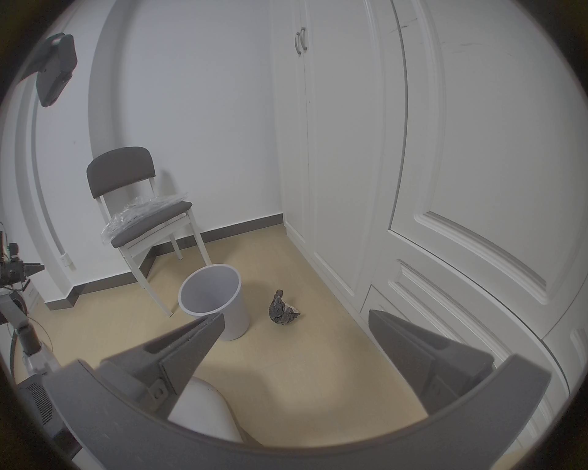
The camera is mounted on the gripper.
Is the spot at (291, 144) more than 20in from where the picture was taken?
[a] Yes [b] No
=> [a] Yes
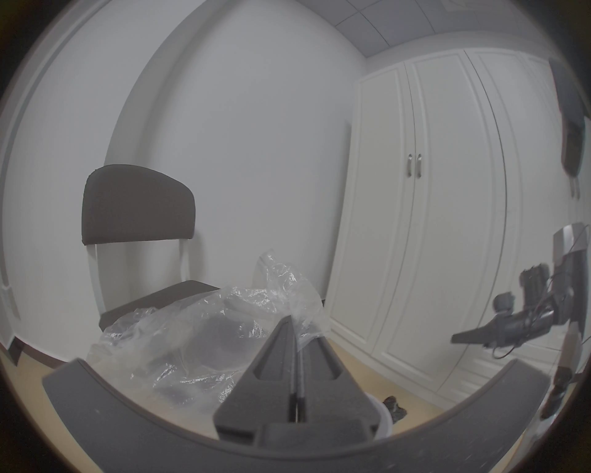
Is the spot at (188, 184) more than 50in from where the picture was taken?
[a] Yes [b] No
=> [b] No
